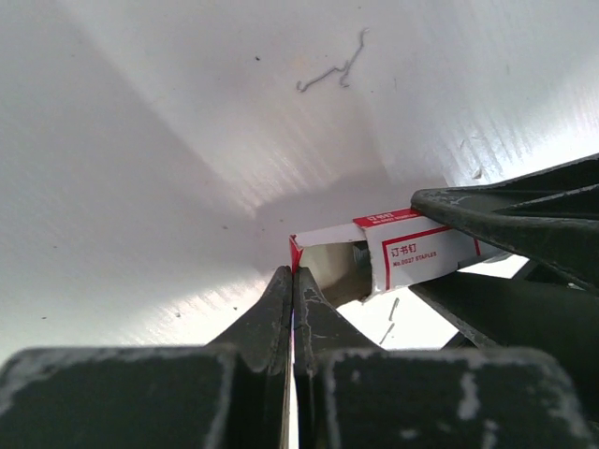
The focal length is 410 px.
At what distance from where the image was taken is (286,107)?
140 millimetres

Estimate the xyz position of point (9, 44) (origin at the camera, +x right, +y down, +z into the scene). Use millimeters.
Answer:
(-76, -47, 105)

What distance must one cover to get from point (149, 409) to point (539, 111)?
0.211 m

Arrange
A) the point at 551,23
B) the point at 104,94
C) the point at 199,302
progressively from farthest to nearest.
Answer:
the point at 551,23
the point at 199,302
the point at 104,94

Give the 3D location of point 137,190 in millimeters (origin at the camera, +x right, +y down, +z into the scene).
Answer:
(-52, -11, 129)

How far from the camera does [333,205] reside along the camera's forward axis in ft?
0.524

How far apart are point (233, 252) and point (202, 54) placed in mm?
68

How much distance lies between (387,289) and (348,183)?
4.4 centimetres

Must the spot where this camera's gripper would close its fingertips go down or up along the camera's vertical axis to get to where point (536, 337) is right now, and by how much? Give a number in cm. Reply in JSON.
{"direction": "down", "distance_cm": 1.8}

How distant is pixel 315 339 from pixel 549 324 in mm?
99

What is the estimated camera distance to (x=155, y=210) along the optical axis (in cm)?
13.4

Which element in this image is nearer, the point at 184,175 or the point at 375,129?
the point at 184,175

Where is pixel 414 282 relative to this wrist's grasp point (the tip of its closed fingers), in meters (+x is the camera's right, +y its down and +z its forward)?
(0.046, 0.003, 0.004)

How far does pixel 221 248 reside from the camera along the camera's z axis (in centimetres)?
14.7

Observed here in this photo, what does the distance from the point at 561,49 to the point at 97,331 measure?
225mm

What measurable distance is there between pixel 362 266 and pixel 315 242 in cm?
2.6

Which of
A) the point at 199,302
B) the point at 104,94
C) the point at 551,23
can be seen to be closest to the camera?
the point at 104,94

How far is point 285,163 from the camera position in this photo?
146 mm

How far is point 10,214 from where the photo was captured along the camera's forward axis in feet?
0.385

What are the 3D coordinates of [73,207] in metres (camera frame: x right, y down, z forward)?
(-0.069, -0.005, 0.123)

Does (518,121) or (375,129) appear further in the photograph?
(518,121)

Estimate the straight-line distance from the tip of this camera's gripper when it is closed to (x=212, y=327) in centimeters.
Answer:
3.9

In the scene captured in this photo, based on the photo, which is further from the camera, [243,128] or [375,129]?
[375,129]

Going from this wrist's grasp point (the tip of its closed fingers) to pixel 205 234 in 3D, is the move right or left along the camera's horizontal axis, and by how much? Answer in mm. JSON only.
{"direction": "left", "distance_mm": 31}

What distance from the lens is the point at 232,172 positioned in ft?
0.458

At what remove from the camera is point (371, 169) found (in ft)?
0.530

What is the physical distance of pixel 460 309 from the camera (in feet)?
0.486
